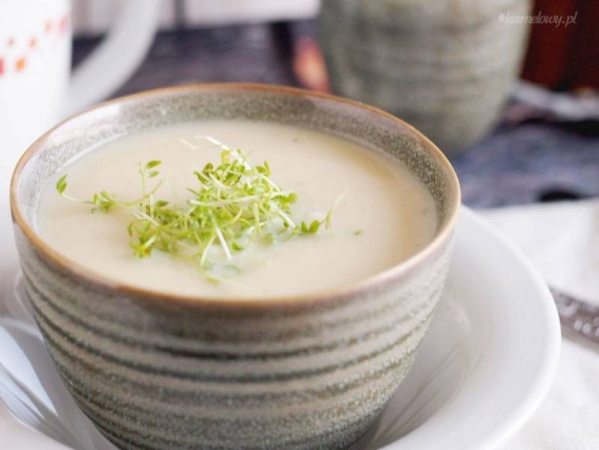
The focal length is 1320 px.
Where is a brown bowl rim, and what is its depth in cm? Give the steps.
Location: (208, 300)
Edge pixels: (13, 214), (456, 214)
Apparent size = 456 - 13 = 443 px
Real size ≈ 11.3 cm
Depth = focal length · real size / apparent size = 1320 · 11.3 / 443 = 33.7 cm
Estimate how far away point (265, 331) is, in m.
0.33
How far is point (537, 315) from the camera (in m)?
0.40
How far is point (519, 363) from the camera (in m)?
0.39
